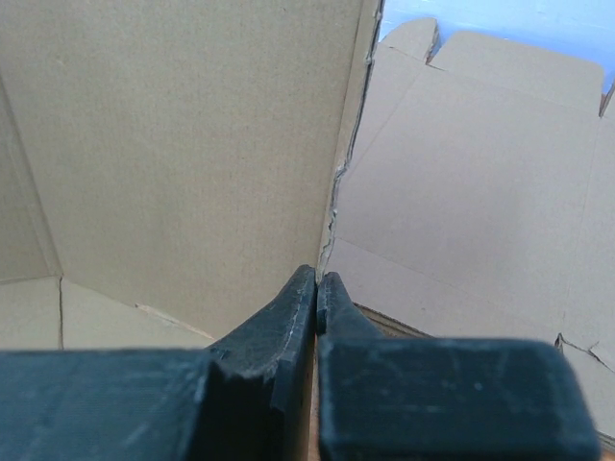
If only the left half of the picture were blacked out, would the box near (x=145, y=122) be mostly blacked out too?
Yes
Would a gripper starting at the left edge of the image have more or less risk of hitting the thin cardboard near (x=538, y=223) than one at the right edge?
Less
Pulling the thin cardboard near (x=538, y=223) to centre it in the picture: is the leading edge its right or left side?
Left
